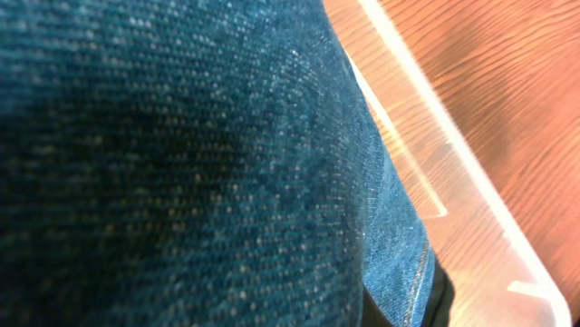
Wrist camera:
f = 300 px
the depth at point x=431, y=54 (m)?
I'd estimate 0.363m.
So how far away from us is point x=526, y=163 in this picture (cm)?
Roughly 38.9cm.
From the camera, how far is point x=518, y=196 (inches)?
Its depth is about 14.8in.
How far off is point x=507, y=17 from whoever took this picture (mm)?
Roughly 416mm from the viewpoint.
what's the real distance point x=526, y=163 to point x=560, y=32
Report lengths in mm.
My estimate is 233mm.
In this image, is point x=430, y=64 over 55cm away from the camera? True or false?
false
